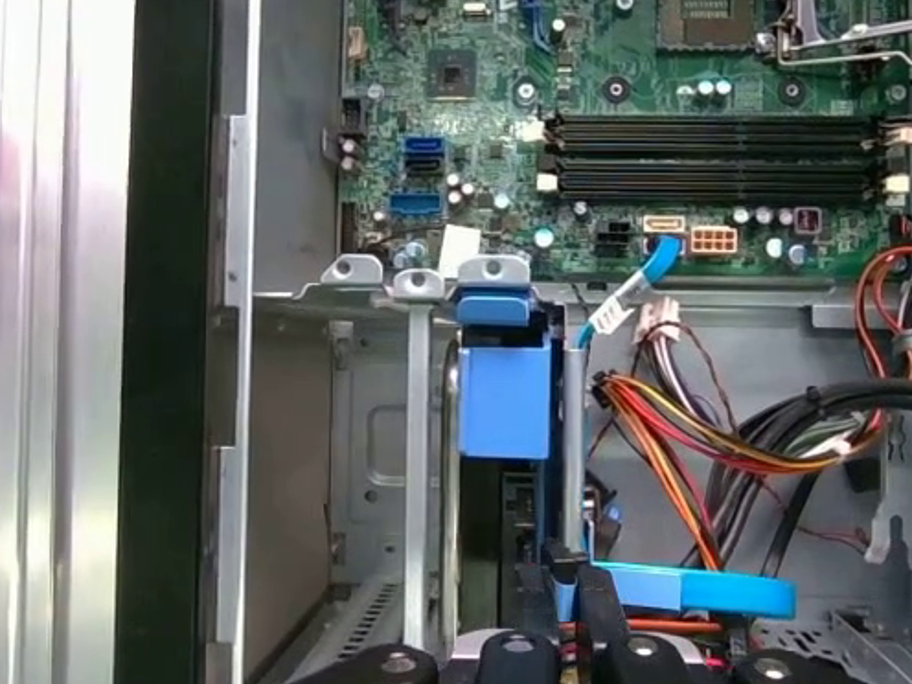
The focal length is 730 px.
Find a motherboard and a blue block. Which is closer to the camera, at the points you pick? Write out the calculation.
Motherboard: pixel (570, 92), depth: about 31.9 cm
Blue block: pixel (506, 412), depth: about 17.4 cm
Comparison: 17.4 < 31.9
Closer to the camera: blue block
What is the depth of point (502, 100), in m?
0.32
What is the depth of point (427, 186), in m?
0.32
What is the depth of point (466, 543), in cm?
17.8
